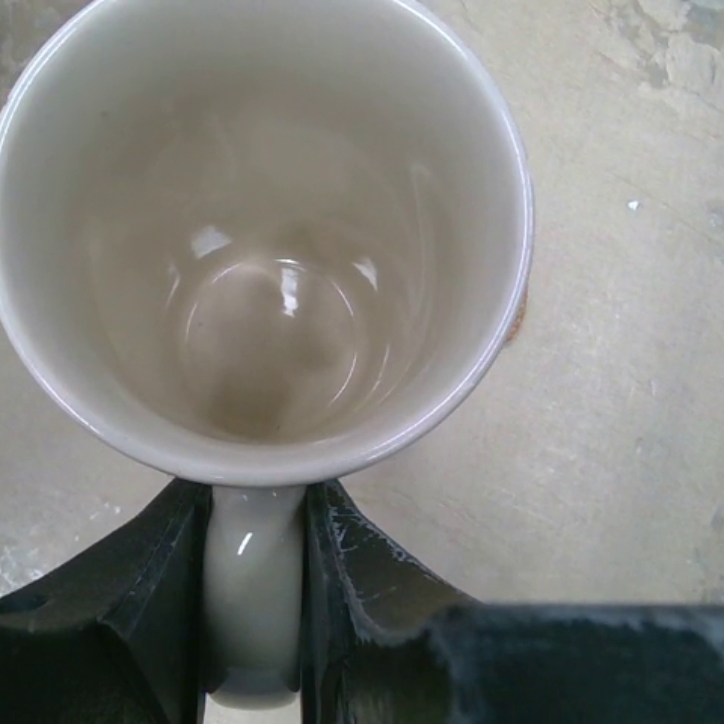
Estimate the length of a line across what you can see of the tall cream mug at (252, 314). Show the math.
Actual span ≈ 8.4 cm
Endpoints: (74, 416), (523, 161)
Apparent span = √((523 − 74)² + (416 − 161)²) = 516 px
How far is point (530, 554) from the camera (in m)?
0.298
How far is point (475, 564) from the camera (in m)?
0.297
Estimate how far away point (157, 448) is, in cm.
10.1
